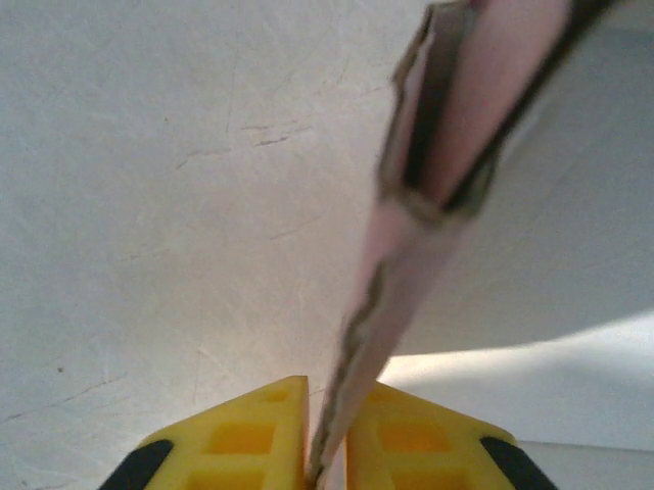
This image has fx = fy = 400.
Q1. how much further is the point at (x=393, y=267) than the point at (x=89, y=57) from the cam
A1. Just about 2.8 centimeters.

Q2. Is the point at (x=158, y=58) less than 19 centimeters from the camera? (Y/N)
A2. Y

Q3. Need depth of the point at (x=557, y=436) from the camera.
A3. 16.1 centimeters.

